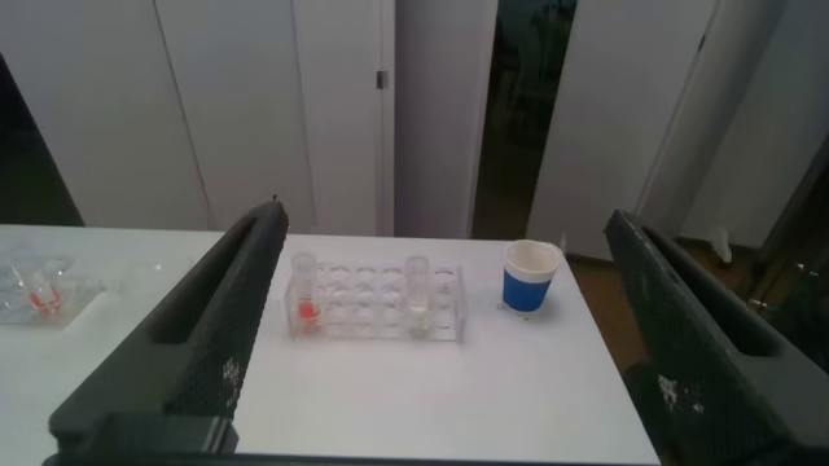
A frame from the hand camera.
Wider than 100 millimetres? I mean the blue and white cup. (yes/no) No.
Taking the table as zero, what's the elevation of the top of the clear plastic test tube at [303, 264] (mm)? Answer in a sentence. Measured up from the table, the highest point of the clear plastic test tube at [303, 264] is at 85 millimetres.
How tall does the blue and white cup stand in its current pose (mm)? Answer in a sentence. The blue and white cup stands 90 millimetres high.
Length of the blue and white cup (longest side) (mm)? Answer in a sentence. The overall length of the blue and white cup works out to 104 millimetres.
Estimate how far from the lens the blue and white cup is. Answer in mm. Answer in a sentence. The distance from the camera to the blue and white cup is 603 millimetres.
